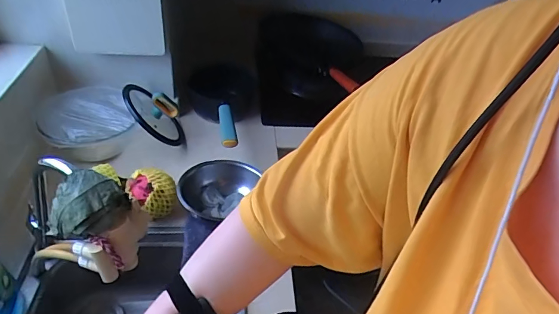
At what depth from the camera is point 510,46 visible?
0.785ft

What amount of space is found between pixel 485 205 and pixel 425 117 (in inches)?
2.72

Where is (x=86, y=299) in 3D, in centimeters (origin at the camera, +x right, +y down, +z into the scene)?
(-39.0, 28.9, 81.6)

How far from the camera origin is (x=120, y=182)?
81.6 centimetres

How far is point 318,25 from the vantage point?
1226 mm

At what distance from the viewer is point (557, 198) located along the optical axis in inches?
7.91

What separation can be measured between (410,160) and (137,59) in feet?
2.57

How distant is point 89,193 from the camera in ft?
1.71

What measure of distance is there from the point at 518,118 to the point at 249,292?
12.25 inches

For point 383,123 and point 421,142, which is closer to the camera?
point 421,142

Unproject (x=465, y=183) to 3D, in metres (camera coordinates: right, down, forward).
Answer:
(0.113, 0.016, 0.248)

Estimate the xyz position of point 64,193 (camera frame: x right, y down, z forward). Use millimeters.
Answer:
(-278, 48, 520)

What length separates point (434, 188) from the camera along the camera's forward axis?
262 millimetres

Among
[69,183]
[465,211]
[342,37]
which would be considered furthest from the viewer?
[342,37]

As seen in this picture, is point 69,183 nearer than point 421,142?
No

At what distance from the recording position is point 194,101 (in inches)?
42.22

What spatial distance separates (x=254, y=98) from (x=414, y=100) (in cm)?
95.7

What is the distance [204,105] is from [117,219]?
0.57 metres

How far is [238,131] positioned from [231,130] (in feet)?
0.36

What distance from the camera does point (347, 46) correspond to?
130.6cm

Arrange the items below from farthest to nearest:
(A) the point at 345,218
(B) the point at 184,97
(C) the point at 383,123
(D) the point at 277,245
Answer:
1. (B) the point at 184,97
2. (D) the point at 277,245
3. (A) the point at 345,218
4. (C) the point at 383,123

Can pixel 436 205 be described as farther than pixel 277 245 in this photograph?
No

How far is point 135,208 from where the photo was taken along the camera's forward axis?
0.61 meters
